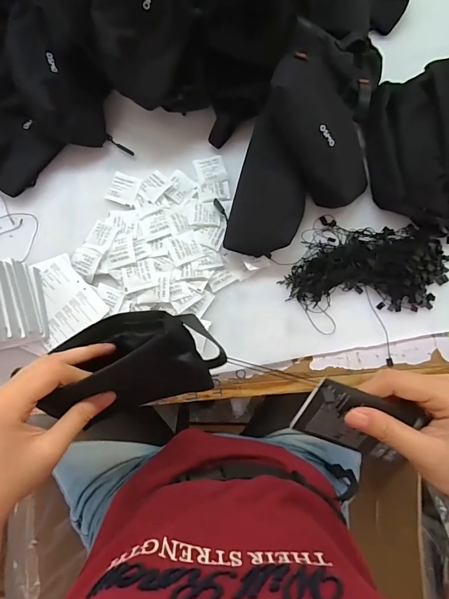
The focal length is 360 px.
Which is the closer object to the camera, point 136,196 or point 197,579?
point 197,579

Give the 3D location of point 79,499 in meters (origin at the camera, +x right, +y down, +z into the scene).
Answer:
(-0.195, 0.270, 0.486)

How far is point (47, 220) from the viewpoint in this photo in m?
0.473

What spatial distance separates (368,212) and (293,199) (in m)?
0.120

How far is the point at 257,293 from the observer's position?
1.534 feet

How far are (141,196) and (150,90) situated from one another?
0.403 ft

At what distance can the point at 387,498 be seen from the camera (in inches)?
29.15

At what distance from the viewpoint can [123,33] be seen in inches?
15.07

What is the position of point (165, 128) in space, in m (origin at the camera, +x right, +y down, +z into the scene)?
(-0.082, -0.236, 0.499)

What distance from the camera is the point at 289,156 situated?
42.3 centimetres

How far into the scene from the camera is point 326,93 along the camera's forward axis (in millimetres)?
411

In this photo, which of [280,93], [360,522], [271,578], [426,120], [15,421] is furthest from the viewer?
[360,522]

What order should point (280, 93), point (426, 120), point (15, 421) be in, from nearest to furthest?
point (15, 421)
point (280, 93)
point (426, 120)

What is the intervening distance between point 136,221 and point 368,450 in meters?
0.362

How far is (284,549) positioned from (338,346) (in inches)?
9.97

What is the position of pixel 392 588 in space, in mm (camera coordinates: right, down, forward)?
(329, 566, 708)

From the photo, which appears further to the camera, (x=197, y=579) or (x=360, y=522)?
(x=360, y=522)

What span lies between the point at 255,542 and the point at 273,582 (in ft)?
0.164

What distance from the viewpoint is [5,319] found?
1.248 ft

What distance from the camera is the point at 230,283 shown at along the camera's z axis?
1.515 ft

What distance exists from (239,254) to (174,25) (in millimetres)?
264

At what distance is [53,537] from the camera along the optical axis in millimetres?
611

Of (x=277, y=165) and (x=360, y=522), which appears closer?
(x=277, y=165)
